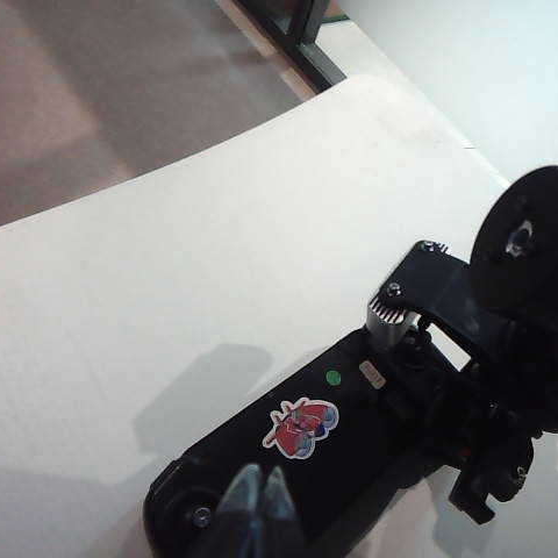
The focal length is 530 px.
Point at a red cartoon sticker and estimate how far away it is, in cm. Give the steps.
Pixel: (305, 421)
Endpoints: (292, 458), (309, 399)
Apparent size = √((309 - 292)² + (458 - 399)²) = 61 px
Actual size ≈ 3.6 cm
Distance from the camera = focal length × actual size / apparent size = 530 × 3.6 / 61 = 31.3 cm
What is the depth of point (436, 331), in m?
0.417
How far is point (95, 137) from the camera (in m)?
1.409
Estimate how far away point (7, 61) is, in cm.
146.0
